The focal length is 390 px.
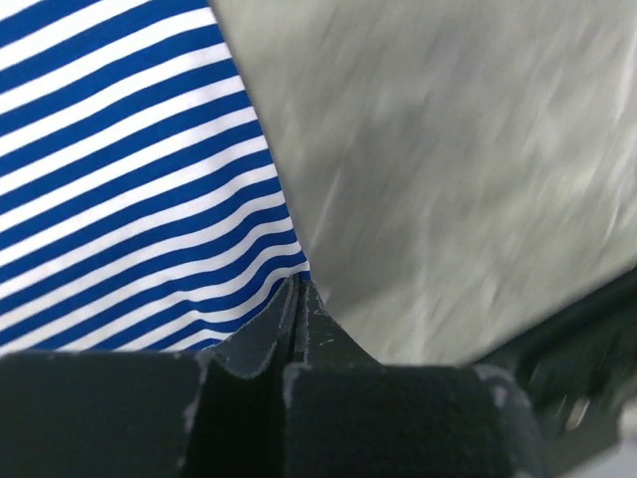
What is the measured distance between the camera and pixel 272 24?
0.399 ft

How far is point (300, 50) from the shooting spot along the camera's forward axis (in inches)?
4.97

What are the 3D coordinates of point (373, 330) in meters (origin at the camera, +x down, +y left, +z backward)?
(0.039, -0.025, -0.172)

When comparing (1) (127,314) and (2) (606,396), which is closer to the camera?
(1) (127,314)

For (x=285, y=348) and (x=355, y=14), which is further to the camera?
(x=355, y=14)

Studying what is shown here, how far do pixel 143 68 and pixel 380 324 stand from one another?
0.132 meters

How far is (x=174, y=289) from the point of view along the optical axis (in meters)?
0.144

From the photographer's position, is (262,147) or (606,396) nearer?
(262,147)

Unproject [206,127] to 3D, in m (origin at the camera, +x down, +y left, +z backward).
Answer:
(-0.037, 0.036, -0.125)

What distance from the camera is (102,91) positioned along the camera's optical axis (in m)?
0.116

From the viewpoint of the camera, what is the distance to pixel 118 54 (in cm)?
11.4

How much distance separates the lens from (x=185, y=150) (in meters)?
0.127

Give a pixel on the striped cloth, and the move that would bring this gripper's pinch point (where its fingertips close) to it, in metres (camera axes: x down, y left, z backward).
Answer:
(129, 179), offset (-0.038, 0.055, 0.023)

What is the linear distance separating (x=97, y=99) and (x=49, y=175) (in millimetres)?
29

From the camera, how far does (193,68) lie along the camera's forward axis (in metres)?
0.119

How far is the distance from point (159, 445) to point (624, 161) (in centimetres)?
21.4

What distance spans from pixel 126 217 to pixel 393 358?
12.8 centimetres

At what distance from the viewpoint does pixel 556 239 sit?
179 millimetres
